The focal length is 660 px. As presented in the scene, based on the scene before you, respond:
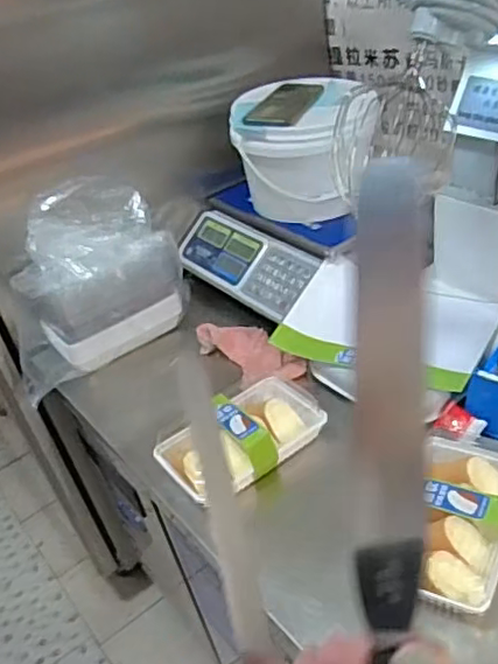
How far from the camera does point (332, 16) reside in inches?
47.88

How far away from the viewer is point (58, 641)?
1.524m

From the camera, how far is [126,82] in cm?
150.2

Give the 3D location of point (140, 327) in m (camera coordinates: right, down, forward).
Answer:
(-0.175, -0.005, 1.064)

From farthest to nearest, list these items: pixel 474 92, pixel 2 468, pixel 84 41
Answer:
pixel 2 468 > pixel 84 41 > pixel 474 92

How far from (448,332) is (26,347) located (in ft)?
2.085

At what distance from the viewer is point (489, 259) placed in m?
0.887

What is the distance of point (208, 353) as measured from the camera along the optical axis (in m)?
1.043

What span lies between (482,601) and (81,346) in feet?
2.233

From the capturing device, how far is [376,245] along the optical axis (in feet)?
3.277

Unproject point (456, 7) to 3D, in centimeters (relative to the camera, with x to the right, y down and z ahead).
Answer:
(21.1, -32.6, 70.4)

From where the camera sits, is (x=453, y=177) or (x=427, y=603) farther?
(x=453, y=177)

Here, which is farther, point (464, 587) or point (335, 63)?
point (335, 63)

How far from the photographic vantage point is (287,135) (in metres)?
1.020

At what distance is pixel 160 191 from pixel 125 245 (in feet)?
0.848

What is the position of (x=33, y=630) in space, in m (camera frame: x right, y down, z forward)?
(-0.531, 0.734, 1.547)

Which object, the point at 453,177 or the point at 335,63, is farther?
the point at 335,63

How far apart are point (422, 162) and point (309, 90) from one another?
9.25 inches

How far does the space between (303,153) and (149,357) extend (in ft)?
1.341

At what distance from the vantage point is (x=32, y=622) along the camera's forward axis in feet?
5.144

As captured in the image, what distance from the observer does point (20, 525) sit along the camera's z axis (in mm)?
1841

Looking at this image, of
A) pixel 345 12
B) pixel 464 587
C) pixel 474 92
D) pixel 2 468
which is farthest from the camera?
pixel 2 468

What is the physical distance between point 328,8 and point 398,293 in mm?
576
